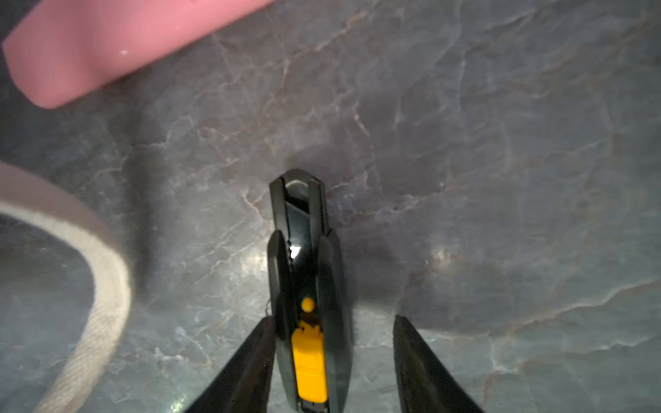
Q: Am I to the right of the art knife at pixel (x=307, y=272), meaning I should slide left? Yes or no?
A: Yes.
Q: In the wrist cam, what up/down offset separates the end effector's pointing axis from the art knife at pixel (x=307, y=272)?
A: Up by 1.0 inches.
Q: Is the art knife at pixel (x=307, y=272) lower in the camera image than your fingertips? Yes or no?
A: No.
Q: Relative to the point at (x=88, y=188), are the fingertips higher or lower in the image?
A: Lower.
